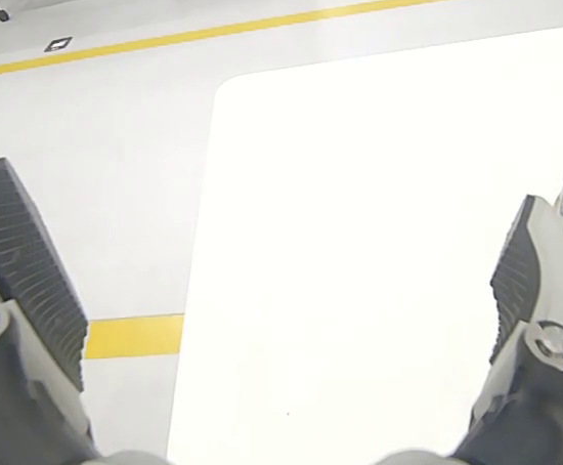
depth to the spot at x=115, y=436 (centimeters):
102
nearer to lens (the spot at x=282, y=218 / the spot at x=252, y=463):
spot at x=252, y=463
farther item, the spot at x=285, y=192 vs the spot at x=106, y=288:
spot at x=106, y=288
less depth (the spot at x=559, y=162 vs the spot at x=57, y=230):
spot at x=559, y=162
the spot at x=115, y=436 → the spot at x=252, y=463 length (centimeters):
86
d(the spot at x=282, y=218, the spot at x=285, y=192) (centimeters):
3
